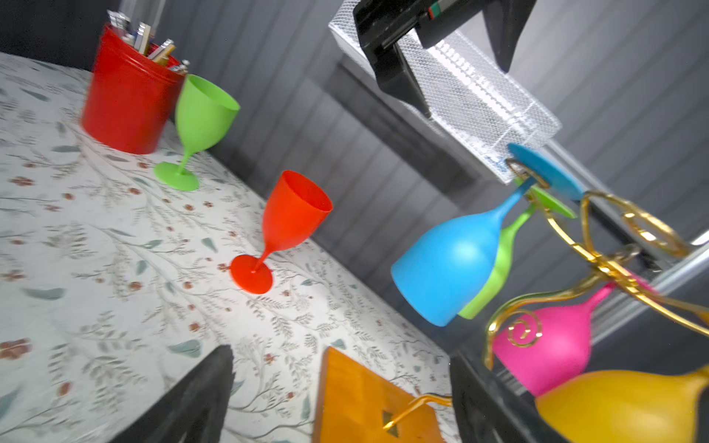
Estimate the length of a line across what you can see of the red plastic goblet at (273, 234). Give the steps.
Real size: about 18.4 cm
Opposite edges: (236, 282), (314, 182)
Apparent size = sqrt((314 - 236)^2 + (282 - 182)^2) = 127 px
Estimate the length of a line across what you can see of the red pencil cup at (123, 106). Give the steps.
Real size: about 15.1 cm
Opposite edges: (108, 146), (143, 56)
Apparent size = sqrt((143 - 108)^2 + (146 - 56)^2) = 97 px
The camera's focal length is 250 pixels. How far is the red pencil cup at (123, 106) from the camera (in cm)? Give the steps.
Distance from the camera = focal length * real size / apparent size = 250 * 15.1 / 97 = 38.9 cm
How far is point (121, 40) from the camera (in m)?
0.352
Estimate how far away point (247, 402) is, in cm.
26.5
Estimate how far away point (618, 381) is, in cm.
23.5
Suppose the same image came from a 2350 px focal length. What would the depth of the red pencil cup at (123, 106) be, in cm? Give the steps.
Distance from the camera = focal length * real size / apparent size = 2350 * 15.1 / 97 = 365.8 cm
